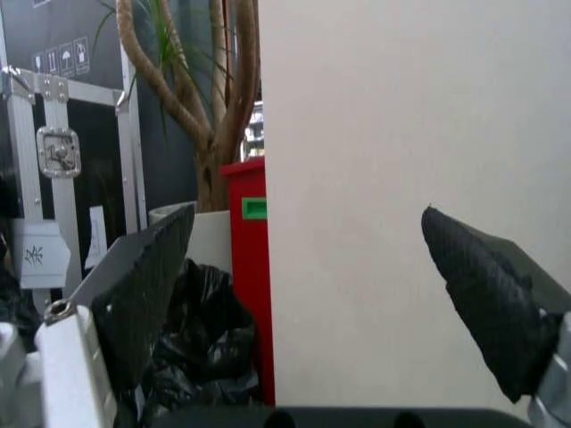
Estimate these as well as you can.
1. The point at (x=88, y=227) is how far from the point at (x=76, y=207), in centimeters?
~3.9 centimeters
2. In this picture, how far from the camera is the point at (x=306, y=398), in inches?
It's about 20.1 inches away.
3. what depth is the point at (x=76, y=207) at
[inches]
23.6 inches from the camera.
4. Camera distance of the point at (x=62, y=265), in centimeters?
Its depth is about 56.1 centimeters.
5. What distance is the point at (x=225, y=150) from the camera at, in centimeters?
Its depth is about 91.4 centimeters.
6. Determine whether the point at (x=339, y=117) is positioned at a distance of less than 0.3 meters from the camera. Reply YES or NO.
NO
